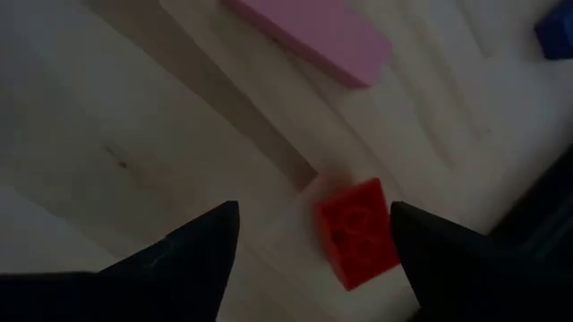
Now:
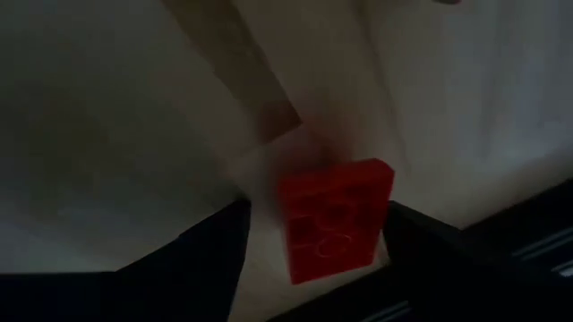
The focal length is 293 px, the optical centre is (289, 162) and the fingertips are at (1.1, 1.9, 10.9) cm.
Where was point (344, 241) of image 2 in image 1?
[369, 244]
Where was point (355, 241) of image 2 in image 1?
[376, 242]
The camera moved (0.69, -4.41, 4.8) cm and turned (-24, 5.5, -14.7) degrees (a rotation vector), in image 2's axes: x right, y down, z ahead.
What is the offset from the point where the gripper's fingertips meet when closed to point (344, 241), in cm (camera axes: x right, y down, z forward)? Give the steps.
Same point in image 1: (369, 244)
Lens distortion: small
Without the rotation = (369, 244) rotated by (24, -5.5, 14.7) degrees = (330, 133)
Disparity in y = 133 - 241 = -108 px
Pixels from centre = 133 - 162 = -29 px
Depth = (focal length · move down - pixels from centre · move ahead) / disparity = (293 · (-4.41) - (-29) · 4.8) / (-108) = (-1292.13 - (-139.2)) / (-108) = -1152.93 / (-108) = 10.7 cm
Right of the camera = (x - centre x) · depth / focal length = (344 - 289) · 10.7 / 293 = 2.0 cm
Down from the camera = (y - centre y) · depth / focal length = (241 - 162) · 10.7 / 293 = 2.9 cm
From the fingertips = (right, down, depth) - fingertips = (2.0, 2.9, 10.7) - (1.1, 1.9, 10.9) = (0.9, 1.0, -0.2) cm
If I closed now, would that point be between the fingertips? yes
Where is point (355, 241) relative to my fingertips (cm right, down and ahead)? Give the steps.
Same point in image 1: (376, 242)
Lens distortion: small
Without the rotation = (376, 242) rotated by (24, -5.5, 14.7) degrees = (337, 133)
Disparity in y = 133 - 241 = -108 px
Pixels from centre = 133 - 162 = -29 px
Depth = (focal length · move down - pixels from centre · move ahead) / disparity = (293 · (-4.41) - (-29) · 4.8) / (-108) = (-1292.13 - (-139.2)) / (-108) = -1152.93 / (-108) = 10.7 cm
Right of the camera = (x - centre x) · depth / focal length = (355 - 289) · 10.7 / 293 = 2.4 cm
Down from the camera = (y - centre y) · depth / focal length = (241 - 162) · 10.7 / 293 = 2.9 cm
From the fingertips = (right, down, depth) - fingertips = (2.4, 2.9, 10.7) - (1.1, 1.9, 10.9) = (1.3, 1.0, -0.2) cm
If I closed now, would that point be between the fingertips? yes
